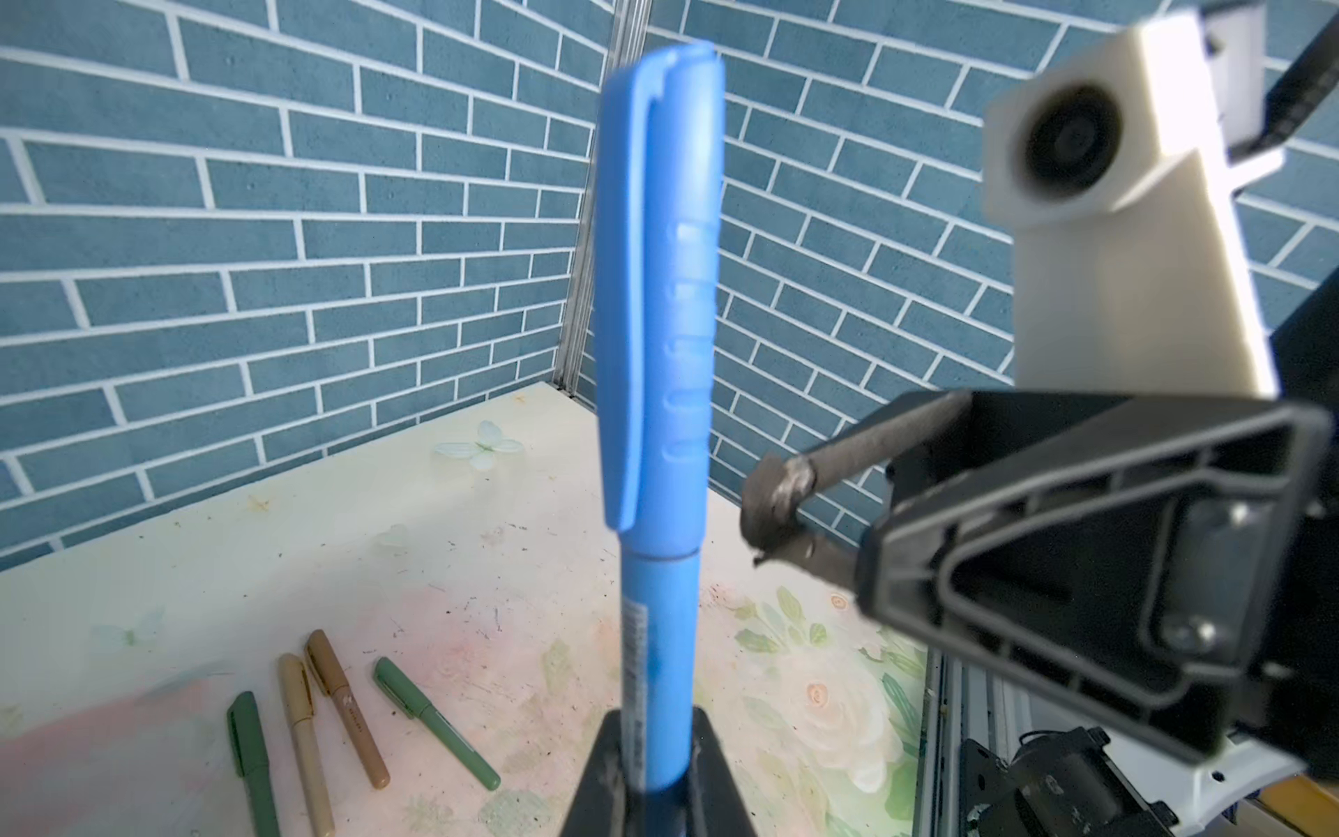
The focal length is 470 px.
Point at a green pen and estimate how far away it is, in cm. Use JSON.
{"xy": [397, 687], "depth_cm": 38.3}
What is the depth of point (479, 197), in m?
0.57
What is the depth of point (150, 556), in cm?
41.5
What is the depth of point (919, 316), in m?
0.58
